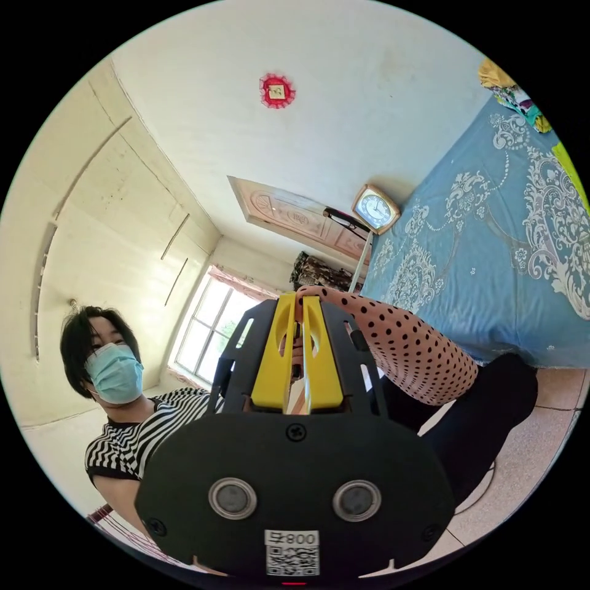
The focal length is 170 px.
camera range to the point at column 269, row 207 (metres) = 2.54
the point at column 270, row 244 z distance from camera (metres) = 3.81
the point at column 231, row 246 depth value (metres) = 4.25
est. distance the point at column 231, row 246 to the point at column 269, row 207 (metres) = 2.14
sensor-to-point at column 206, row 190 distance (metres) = 2.42
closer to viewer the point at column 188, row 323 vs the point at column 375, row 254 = point at column 375, row 254
